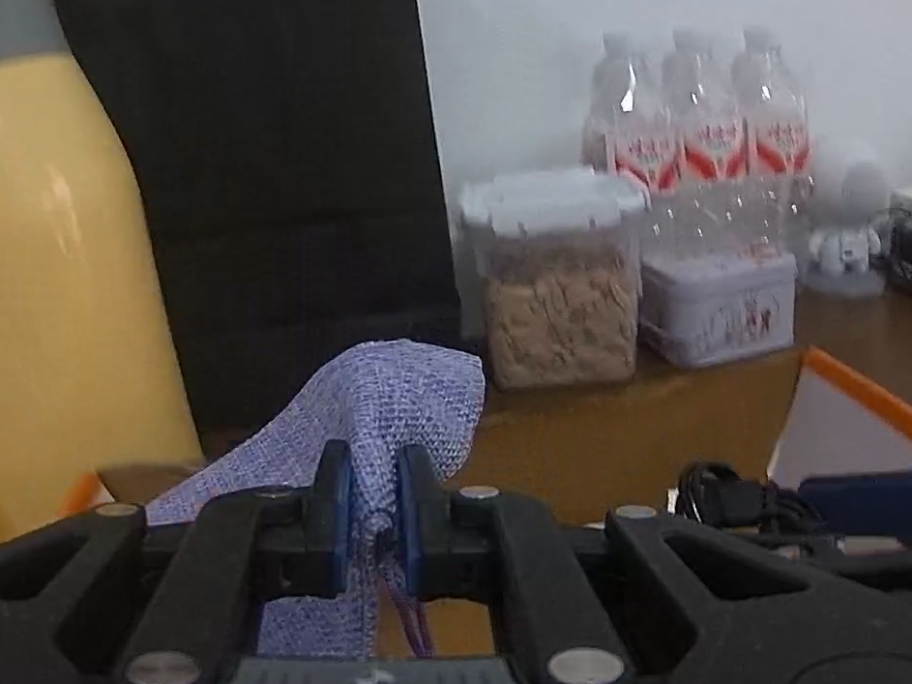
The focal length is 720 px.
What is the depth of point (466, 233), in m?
0.482
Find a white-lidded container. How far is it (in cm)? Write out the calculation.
Position in the image: (556, 240)
Opposite edges: (481, 282), (639, 271)
Span in the image = √((639 - 481)² + (282 - 271)²) = 158 px
True span ≈ 10.2 cm
Distance = focal length · true span / span in the image = 720 · 10.2 / 158 = 46.5 cm
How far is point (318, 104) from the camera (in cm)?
42.5
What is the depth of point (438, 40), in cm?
52.6
